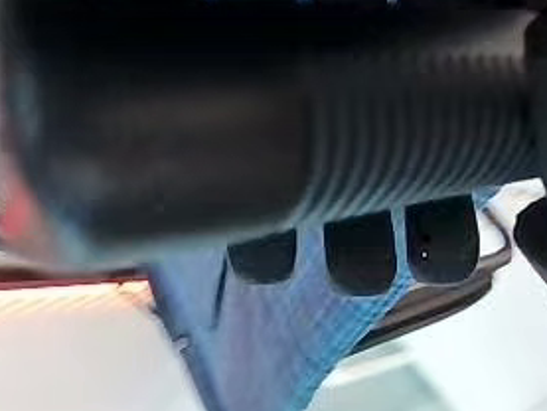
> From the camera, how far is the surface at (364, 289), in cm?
14.6 cm
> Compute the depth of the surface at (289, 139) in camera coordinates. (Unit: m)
0.067 m
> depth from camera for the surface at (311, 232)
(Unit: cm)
19.6 cm
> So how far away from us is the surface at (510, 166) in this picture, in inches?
3.1 in
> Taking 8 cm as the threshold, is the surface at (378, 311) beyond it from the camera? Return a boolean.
True
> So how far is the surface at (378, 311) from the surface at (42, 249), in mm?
137 mm
